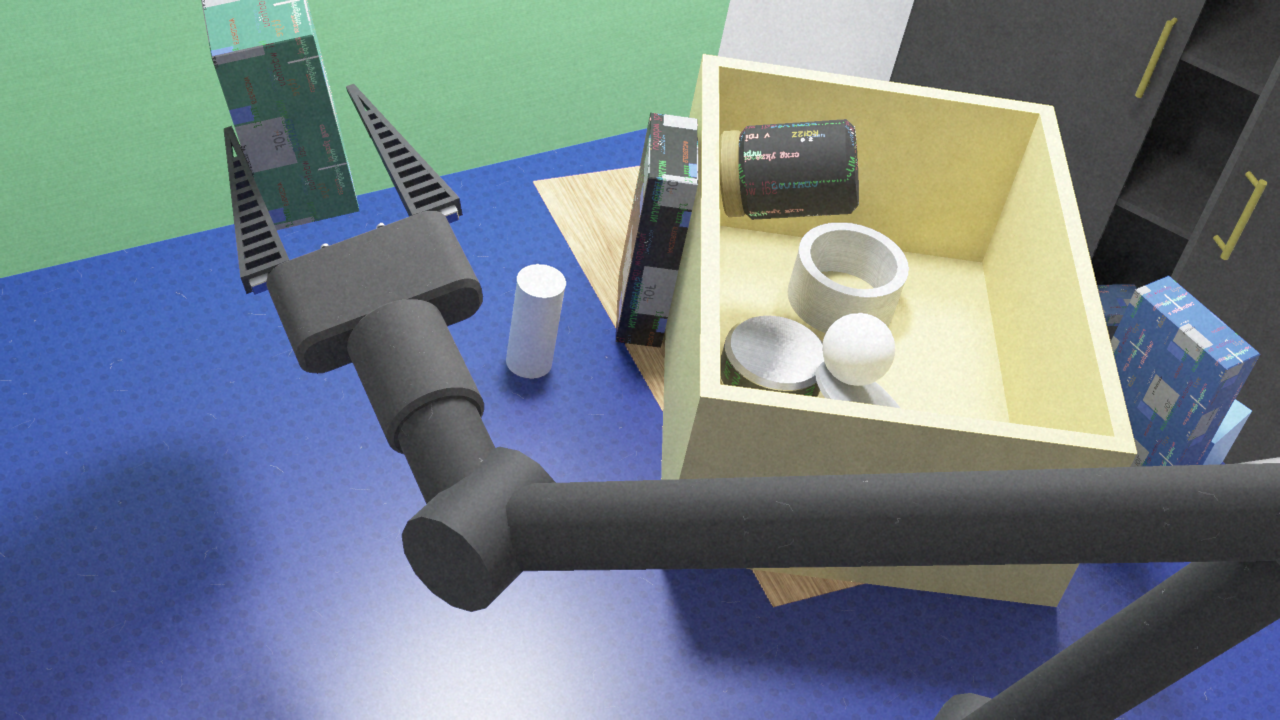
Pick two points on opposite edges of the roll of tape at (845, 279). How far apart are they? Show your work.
Physical size ≈ 9.1 cm
Endpoints: (794, 263), (899, 297)
Size in pixels = sqrt((899 - 794)^2 + (297 - 263)^2) = 110 px
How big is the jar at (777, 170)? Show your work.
Physical size ≈ 10.5 cm
Endpoints: (719, 174), (857, 166)
Size in pixels = sqrt((857 - 719)^2 + (174 - 166)^2) = 138 px
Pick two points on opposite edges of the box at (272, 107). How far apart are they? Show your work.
Physical size ≈ 6.0 cm
Endpoints: (232, 118), (331, 92)
Size in pixels = sqrt((331 - 232)^2 + (118 - 92)^2) = 102 px
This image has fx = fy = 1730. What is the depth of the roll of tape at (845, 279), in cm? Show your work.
Distance = focal length * physical size / size in pixels = 1730 * 9.1 / 110 = 143.1 cm
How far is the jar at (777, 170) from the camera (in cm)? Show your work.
Distance = focal length * physical size / size in pixels = 1730 * 10.5 / 138 = 131.6 cm
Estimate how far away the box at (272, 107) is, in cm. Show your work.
Distance = focal length * physical size / size in pixels = 1730 * 6.0 / 102 = 101.8 cm
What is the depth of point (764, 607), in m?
1.242
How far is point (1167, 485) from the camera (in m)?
0.791
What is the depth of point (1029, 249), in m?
1.423
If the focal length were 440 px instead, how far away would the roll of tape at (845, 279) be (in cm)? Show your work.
Distance = focal length * physical size / size in pixels = 440 * 9.1 / 110 = 36.4 cm
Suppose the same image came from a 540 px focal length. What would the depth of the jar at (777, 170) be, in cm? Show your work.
Distance = focal length * physical size / size in pixels = 540 * 10.5 / 138 = 41.1 cm
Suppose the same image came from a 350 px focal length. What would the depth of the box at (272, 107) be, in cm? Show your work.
Distance = focal length * physical size / size in pixels = 350 * 6.0 / 102 = 20.6 cm
